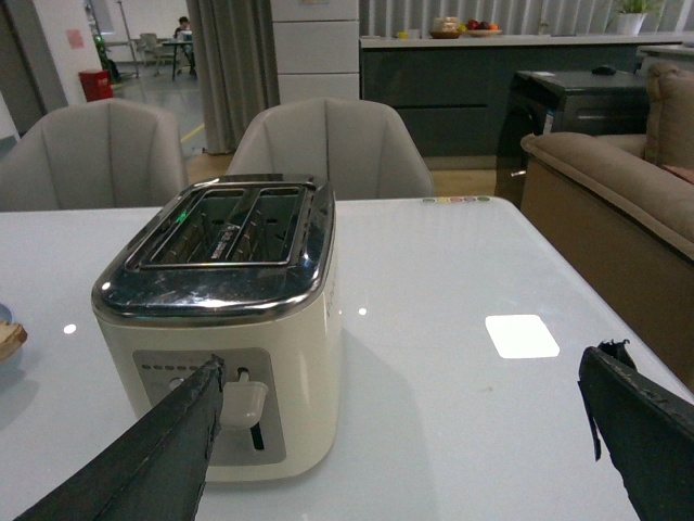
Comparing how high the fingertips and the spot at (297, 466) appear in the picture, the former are higher.
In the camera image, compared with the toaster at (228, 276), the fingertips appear lower.
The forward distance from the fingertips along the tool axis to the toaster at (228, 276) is 154 mm.
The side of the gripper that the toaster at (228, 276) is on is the left.
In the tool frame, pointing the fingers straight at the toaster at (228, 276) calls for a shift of 84 mm left and 71 mm down.
